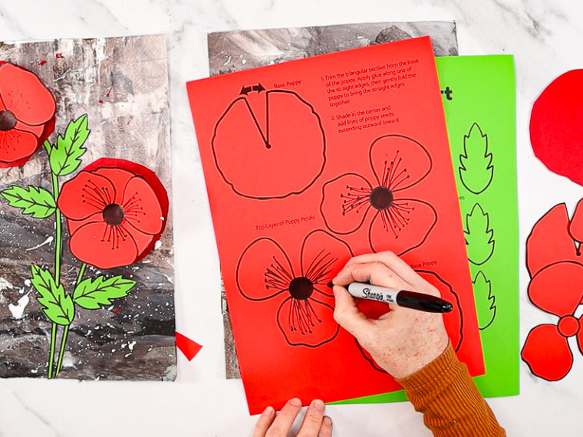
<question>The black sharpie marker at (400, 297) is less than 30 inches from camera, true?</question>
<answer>Yes</answer>
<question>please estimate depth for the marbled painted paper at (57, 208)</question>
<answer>18.8 inches</answer>
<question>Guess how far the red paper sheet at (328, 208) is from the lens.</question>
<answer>18.4 inches</answer>
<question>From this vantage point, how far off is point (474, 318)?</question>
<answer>18.6 inches</answer>
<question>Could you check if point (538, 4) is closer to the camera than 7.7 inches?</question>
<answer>No</answer>
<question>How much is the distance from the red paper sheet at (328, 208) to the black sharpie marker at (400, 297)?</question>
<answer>4.5 inches</answer>
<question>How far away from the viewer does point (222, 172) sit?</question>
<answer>18.5 inches</answer>
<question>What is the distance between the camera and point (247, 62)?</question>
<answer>18.3 inches</answer>
